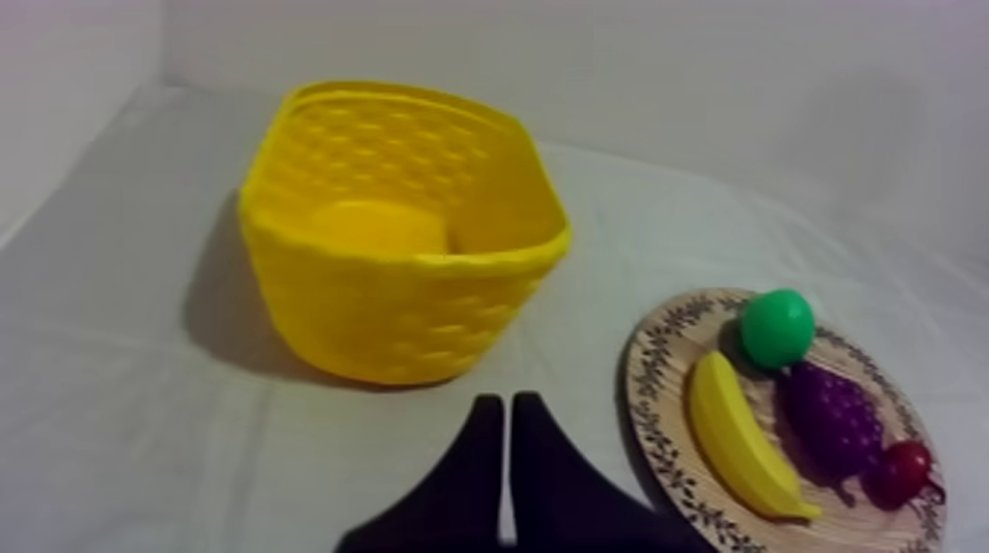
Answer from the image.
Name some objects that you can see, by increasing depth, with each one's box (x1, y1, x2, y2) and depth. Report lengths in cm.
- red toy cherry: [865, 441, 945, 509]; 33.6 cm
- yellow toy banana: [689, 350, 821, 519]; 33.8 cm
- purple toy grapes: [781, 362, 883, 479]; 35.5 cm
- green toy fruit: [740, 288, 815, 369]; 41.8 cm
- round patterned plate: [624, 288, 945, 553]; 43.6 cm
- yellow basket: [240, 82, 570, 384]; 47.6 cm

